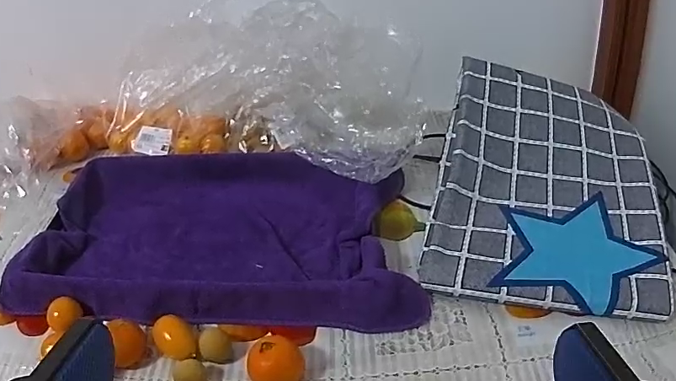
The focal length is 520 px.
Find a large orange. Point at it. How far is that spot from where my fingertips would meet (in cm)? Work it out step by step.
Where the fingertips would meet: pixel (337, 319), depth ≈ 12.9 cm
Large orange: pixel (274, 364), depth ≈ 35.2 cm
Ahead = object depth - fingertip depth = 35.2 - 12.9 = 22.3 cm
Right of the fingertips ≈ -4.3 cm
Down from the fingertips ≈ 9.8 cm
Total distance = sqrt(ahead^2 + right^2 + down^2) = sqrt(22.3^2 + (-4.3)^2 + 9.8^2) = 24.7 cm
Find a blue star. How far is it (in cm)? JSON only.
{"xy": [574, 249], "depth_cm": 44.1}
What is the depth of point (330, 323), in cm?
41.5
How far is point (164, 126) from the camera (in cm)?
65.1
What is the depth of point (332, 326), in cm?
41.5
